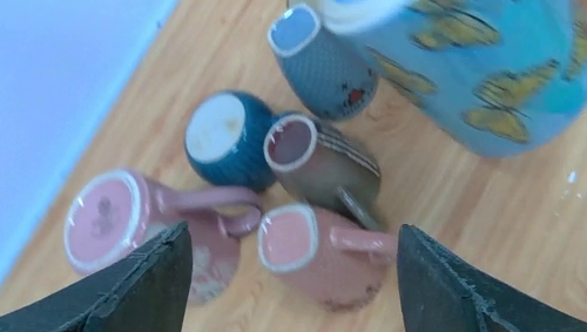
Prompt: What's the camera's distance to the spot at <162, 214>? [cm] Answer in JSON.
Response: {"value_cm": 36.5}

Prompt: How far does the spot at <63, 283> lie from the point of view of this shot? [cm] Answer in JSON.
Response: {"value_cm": 54.2}

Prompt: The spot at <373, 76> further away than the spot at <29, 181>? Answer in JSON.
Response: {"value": false}

